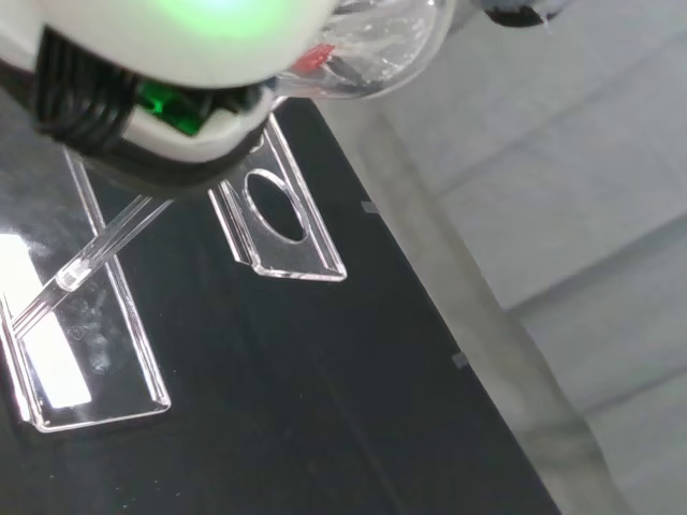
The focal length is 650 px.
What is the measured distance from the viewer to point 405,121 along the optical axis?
103.9 cm

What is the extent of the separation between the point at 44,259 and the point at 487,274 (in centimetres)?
72.6

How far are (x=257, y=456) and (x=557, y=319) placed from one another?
644mm

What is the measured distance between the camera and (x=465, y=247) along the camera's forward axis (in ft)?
3.396

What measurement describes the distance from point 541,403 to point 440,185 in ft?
1.252

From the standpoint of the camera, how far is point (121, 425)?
40.7 cm

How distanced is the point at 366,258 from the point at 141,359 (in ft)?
1.282

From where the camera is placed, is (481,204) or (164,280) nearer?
(164,280)

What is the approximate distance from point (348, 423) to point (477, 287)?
1.688ft

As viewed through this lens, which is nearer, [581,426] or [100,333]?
[100,333]

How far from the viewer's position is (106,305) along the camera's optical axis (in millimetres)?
450

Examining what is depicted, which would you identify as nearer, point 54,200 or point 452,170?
point 54,200

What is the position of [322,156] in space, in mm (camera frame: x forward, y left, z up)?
(866, 32, 136)

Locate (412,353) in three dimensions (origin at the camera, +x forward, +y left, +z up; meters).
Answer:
(0.748, -0.076, -0.109)

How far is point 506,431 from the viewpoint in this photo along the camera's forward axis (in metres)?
0.815

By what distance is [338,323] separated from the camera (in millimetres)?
663

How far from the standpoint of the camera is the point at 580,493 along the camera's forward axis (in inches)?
41.03

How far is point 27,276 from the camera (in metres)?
0.415

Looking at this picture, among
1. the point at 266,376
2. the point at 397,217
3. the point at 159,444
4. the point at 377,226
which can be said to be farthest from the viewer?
the point at 397,217

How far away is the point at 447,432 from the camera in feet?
2.309

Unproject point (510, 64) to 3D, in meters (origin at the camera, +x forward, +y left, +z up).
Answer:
(0.959, -0.238, 0.282)

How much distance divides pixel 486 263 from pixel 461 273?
0.150ft

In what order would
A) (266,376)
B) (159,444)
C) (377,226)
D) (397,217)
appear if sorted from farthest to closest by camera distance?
(397,217), (377,226), (266,376), (159,444)
